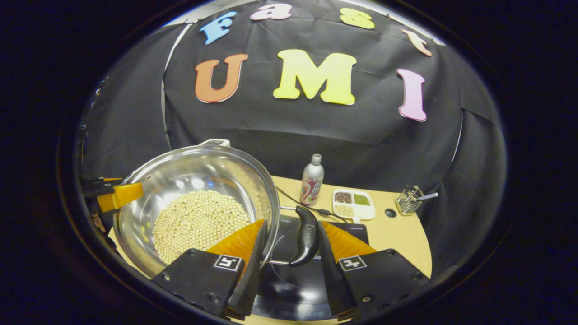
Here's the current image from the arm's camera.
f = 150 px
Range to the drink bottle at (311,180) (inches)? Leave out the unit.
17.0
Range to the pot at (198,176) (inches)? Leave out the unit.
9.0
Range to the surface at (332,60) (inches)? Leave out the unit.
17.9
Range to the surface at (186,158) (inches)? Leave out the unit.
8.5
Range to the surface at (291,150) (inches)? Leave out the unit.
26.9
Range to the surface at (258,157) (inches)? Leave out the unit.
28.4
